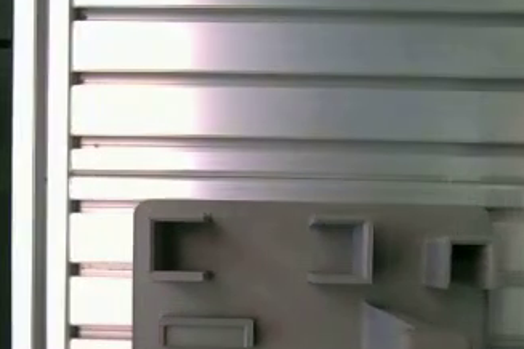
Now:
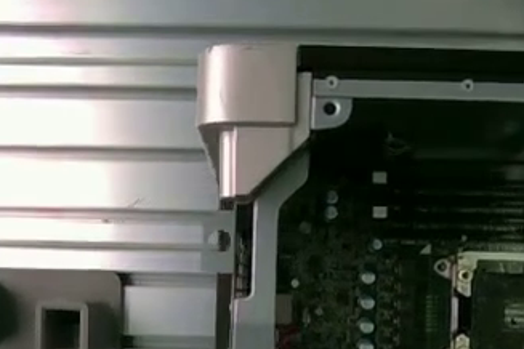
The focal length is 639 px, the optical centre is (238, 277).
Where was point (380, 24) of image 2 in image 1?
out of view
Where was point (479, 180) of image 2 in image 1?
out of view
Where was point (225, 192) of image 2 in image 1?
out of view
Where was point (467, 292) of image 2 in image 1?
out of view
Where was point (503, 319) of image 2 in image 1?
out of view
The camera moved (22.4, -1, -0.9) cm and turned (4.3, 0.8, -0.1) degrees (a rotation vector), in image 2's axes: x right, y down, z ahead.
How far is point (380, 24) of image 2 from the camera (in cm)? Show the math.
Same point in image 1: out of view, so can't triangulate
Depth by eye ~ 40.5 cm
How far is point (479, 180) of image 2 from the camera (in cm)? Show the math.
Same point in image 1: out of view, so can't triangulate
Depth by eye ~ 37.6 cm
